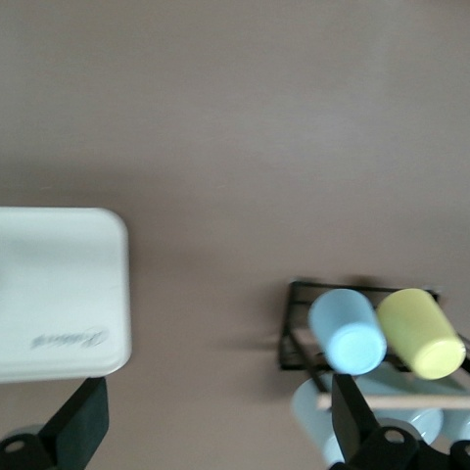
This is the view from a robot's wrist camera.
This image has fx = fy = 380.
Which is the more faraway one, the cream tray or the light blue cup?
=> cream tray
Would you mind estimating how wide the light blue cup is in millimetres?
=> 68
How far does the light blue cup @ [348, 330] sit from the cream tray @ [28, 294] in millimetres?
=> 378
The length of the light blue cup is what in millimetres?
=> 99
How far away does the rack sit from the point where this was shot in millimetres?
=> 382
